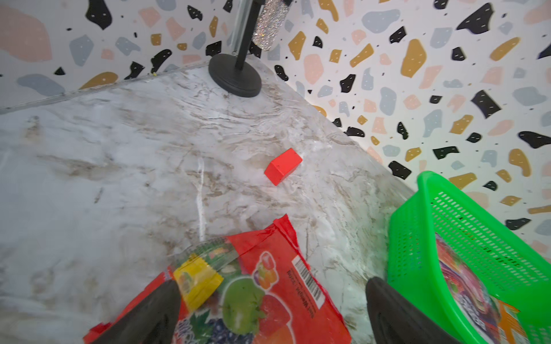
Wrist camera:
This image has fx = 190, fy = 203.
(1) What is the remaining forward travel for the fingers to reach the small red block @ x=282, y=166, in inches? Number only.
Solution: 7.8
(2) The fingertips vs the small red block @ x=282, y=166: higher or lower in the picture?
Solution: lower
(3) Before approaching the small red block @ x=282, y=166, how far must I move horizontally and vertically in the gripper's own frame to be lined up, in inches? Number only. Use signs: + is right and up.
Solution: +0.6, -1.0
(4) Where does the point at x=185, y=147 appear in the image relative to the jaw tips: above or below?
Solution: above
